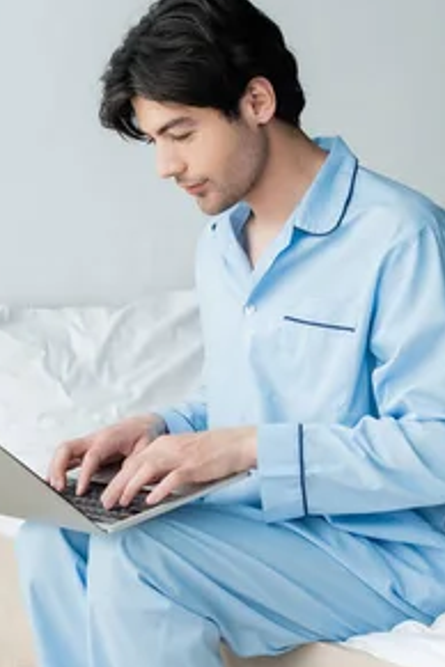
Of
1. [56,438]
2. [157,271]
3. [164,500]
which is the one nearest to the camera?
[164,500]

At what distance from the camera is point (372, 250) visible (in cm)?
193

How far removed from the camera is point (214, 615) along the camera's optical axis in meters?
1.89

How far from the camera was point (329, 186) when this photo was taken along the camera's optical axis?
2.00 metres

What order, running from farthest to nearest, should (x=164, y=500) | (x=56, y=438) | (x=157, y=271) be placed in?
1. (x=157, y=271)
2. (x=56, y=438)
3. (x=164, y=500)

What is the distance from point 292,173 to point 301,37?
144 centimetres

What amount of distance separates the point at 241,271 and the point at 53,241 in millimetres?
1155

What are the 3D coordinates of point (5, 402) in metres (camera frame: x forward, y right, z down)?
(2.85, -0.34, 0.11)

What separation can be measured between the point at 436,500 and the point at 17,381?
1155mm

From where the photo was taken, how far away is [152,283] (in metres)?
3.28

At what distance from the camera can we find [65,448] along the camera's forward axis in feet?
6.67

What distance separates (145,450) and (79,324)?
117cm

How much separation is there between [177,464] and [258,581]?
161 millimetres

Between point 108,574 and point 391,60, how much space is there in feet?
6.21

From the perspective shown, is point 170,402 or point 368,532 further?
point 170,402

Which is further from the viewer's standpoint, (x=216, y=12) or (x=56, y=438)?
(x=56, y=438)

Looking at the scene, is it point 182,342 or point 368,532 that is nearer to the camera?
point 368,532

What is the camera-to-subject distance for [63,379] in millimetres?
2874

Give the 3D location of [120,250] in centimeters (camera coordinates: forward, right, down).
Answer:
(325, -18, -15)

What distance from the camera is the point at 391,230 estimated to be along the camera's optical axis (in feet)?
6.32

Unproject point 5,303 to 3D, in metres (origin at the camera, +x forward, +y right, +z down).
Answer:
(3.13, -0.37, -0.05)

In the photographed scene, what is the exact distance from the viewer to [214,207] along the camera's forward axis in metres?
2.02

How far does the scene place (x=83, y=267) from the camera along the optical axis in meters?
3.21
